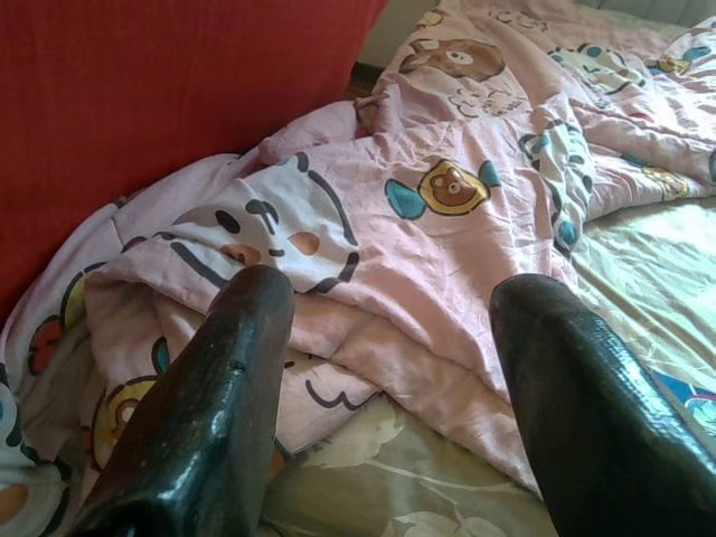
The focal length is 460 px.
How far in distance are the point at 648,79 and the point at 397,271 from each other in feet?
2.762

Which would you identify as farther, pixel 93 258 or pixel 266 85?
pixel 266 85

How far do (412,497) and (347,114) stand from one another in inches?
18.97

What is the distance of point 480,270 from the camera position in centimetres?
43.2

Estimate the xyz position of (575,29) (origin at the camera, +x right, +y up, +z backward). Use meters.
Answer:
(0.514, 0.564, -1.040)

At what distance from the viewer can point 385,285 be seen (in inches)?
15.30

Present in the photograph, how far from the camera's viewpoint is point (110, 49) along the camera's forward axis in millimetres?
275

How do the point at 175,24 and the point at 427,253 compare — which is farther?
the point at 427,253

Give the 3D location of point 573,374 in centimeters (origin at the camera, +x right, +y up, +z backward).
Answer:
(3.2, -1.6, -6.7)

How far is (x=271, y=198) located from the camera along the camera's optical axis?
1.315ft

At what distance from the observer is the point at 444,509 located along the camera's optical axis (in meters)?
0.341

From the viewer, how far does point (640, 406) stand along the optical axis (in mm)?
57

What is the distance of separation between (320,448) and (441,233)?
235mm

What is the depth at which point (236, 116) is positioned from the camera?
0.480m

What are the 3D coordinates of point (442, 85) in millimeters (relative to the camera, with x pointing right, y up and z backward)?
(147, 316, -766)

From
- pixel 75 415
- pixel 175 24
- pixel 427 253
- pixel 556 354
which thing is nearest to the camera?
pixel 556 354

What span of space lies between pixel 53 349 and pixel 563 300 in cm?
37.9

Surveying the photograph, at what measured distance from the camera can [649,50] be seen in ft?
3.305

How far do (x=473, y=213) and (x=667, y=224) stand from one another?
13.28 inches

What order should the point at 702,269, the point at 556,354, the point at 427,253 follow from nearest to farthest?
the point at 556,354
the point at 427,253
the point at 702,269

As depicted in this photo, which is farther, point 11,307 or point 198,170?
point 198,170

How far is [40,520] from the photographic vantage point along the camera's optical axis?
335 millimetres

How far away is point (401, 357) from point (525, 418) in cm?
28.3
